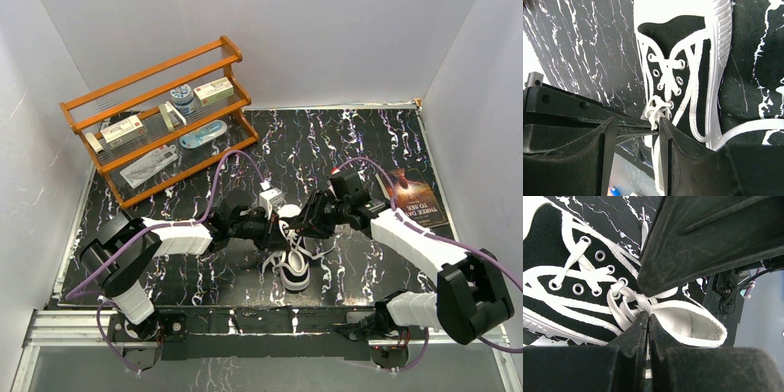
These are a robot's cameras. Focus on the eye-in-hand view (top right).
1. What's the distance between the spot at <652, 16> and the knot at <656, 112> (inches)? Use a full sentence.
A straight line from the spot at <652, 16> to the knot at <656, 112> would be 3.4in long.
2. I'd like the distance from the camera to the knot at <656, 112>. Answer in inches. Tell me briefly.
The knot at <656, 112> is at a depth of 6.9in.
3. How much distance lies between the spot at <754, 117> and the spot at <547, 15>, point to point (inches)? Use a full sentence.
From the spot at <754, 117> to the spot at <547, 15> it is 17.7in.
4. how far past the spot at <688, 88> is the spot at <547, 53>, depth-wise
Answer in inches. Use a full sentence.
The offset in depth of the spot at <547, 53> relative to the spot at <688, 88> is 14.2in.
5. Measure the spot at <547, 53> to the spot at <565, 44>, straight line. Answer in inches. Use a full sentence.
Between the spot at <547, 53> and the spot at <565, 44>, the distance is 6.2in.
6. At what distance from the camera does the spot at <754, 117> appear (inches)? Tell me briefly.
The camera is separated from the spot at <754, 117> by 7.1in.
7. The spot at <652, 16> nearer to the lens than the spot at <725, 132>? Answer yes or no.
yes
